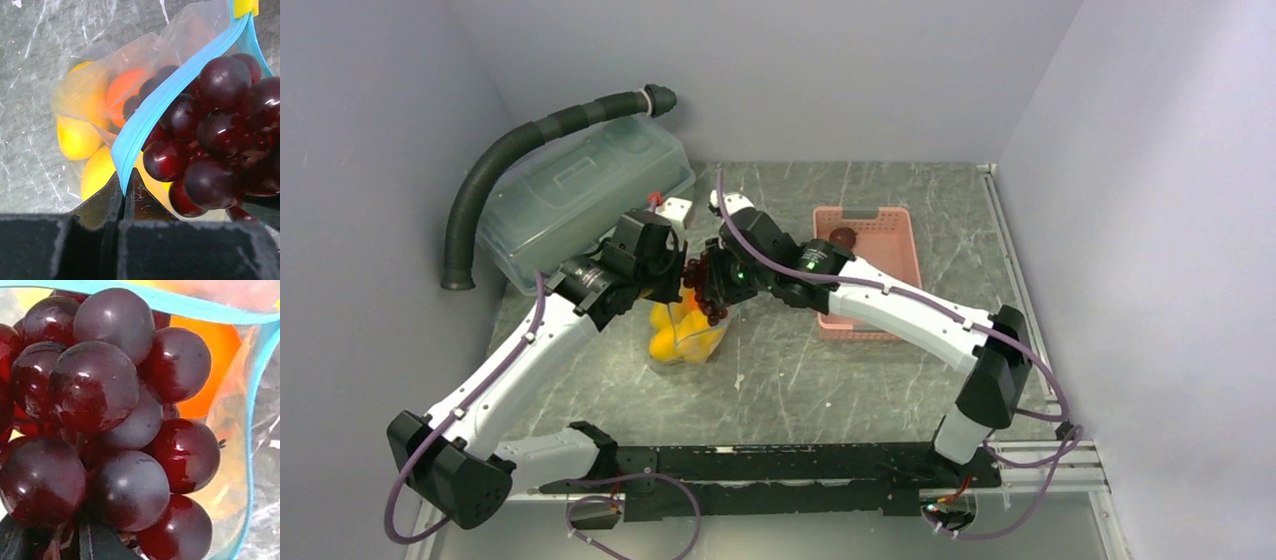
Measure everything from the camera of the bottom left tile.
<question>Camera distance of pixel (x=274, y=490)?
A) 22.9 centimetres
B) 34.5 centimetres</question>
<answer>B</answer>
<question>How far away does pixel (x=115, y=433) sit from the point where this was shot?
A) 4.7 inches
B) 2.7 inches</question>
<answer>A</answer>
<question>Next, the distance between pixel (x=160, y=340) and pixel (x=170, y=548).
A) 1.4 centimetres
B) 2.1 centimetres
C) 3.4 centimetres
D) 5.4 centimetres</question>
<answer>D</answer>
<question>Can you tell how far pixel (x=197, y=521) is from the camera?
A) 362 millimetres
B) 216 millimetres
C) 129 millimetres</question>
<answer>C</answer>
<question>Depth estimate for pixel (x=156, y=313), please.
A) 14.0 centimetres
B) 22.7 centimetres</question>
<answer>A</answer>
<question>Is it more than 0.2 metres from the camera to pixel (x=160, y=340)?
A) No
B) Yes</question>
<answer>A</answer>
